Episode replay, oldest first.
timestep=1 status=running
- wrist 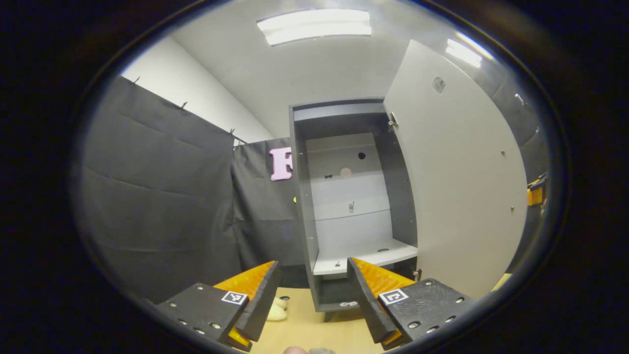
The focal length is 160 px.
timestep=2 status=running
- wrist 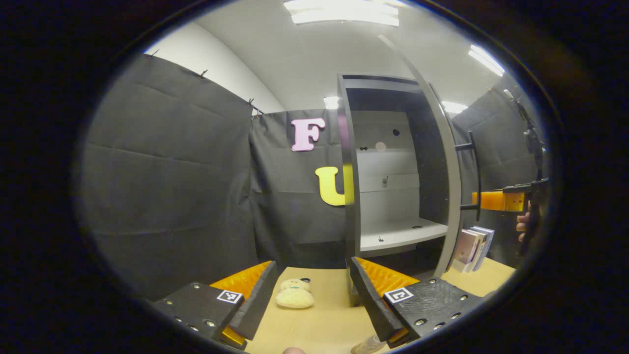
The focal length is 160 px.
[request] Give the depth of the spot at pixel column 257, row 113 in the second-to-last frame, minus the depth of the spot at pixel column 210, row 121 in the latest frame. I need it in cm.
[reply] 170.3 centimetres
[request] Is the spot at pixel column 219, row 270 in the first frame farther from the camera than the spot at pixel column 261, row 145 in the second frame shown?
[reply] No
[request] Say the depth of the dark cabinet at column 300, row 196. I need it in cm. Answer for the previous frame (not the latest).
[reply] 45.8 centimetres
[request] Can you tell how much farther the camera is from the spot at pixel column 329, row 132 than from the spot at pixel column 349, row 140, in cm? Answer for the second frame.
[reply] 75.6 centimetres
